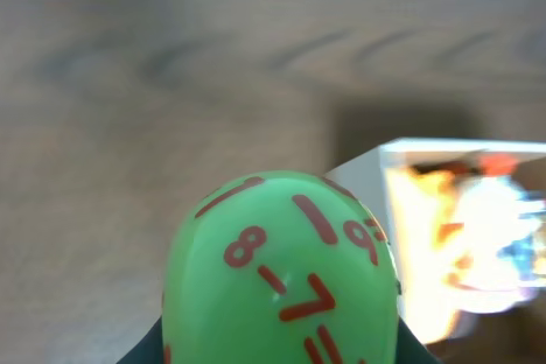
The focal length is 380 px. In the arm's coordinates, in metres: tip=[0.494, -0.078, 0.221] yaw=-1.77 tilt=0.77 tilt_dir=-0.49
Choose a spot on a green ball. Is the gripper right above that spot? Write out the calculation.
Green ball: pixel (280, 295)
Where the gripper would land: (267, 288)
Gap right in the image ≈ -0.007 m (measured in the arm's xy plane; from this camera angle, the point appears right of the landing spot)
Gap up in the image ≈ 0.002 m
Image right, in the arm's axes = (cos(yaw), sin(yaw)) = (cos(-1.77), sin(-1.77)) = (-0.198, -0.980)
Image up, in the arm's axes = (-sin(yaw), cos(yaw)) = (0.980, -0.198)
Move = gap right × image right + gap up × image up = -0.007 × (-0.198, -0.980) + 0.002 × (0.980, -0.198) = (0.003, 0.006) m
Target = tip + move = (0.494, -0.078) + (0.003, 0.006) = (0.497, -0.072) m
Length of the move = √(0.003² + 0.006²) = 0.007 m
Lined up (within 0.02 m)? 0.007 < 0.02, so yes
